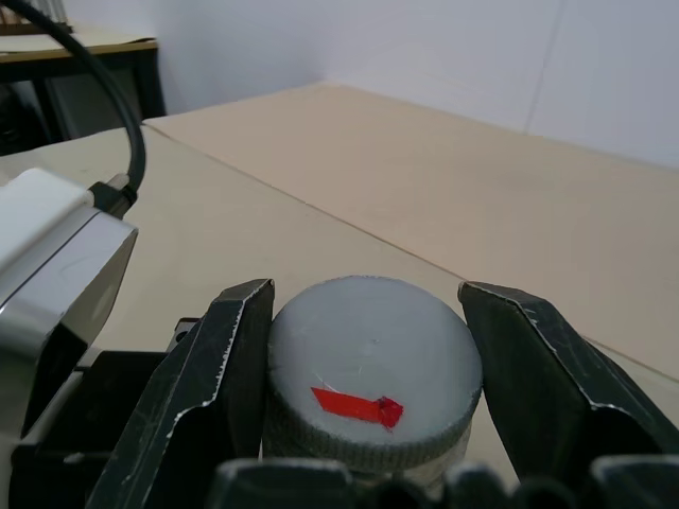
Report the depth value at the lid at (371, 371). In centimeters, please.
Approximately 8.1 cm.

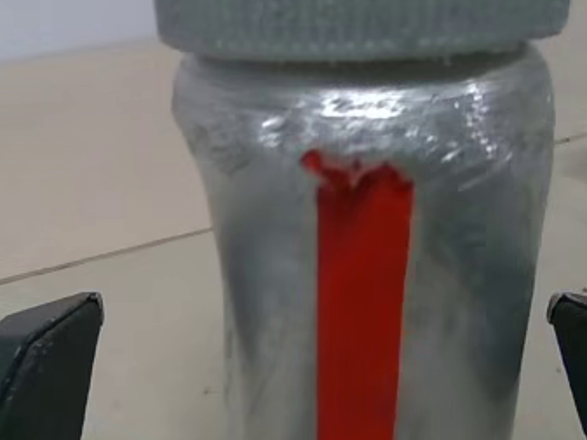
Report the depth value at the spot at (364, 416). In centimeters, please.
Approximately 7.4 cm.

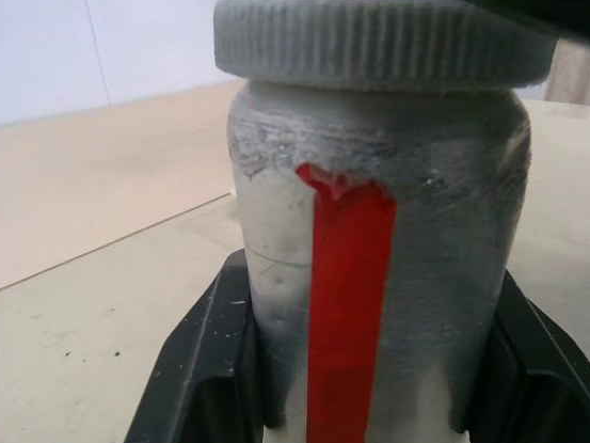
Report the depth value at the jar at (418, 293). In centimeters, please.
Approximately 5.6 cm.

